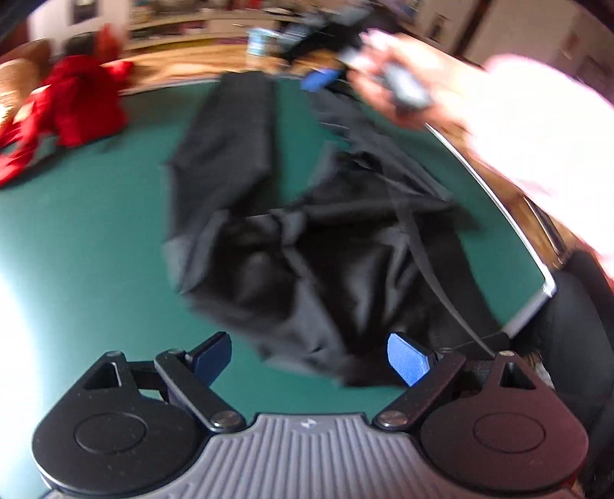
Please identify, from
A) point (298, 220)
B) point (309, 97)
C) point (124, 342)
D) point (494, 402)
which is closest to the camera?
point (494, 402)

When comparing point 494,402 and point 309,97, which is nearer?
point 494,402

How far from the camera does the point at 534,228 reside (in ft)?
1.466

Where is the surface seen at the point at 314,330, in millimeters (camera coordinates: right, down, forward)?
(4, 55, 228)

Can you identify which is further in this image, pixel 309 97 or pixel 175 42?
pixel 175 42

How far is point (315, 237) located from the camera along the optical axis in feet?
0.907

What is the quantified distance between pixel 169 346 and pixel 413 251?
254mm

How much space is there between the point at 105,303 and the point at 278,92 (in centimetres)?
42.6

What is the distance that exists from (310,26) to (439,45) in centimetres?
323.2

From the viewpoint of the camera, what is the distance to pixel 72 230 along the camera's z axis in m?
0.220

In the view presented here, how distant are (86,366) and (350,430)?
227 mm

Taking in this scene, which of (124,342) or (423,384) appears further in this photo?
(124,342)

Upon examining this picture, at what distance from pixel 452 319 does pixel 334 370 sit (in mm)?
139

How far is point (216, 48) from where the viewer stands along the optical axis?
0.571m

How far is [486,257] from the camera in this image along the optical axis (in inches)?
13.32

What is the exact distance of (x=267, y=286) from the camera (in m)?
0.239

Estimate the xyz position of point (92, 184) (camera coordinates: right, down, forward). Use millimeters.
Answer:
(-256, -93, 254)

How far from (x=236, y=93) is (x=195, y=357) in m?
0.448

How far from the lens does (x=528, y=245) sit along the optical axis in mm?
387

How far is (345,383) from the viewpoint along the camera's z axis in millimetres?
216

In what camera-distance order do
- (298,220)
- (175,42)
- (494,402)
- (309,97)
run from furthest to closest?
1. (175,42)
2. (309,97)
3. (298,220)
4. (494,402)

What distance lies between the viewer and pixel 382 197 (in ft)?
1.077

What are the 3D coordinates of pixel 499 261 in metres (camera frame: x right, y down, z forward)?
(0.270, -0.002, 0.342)
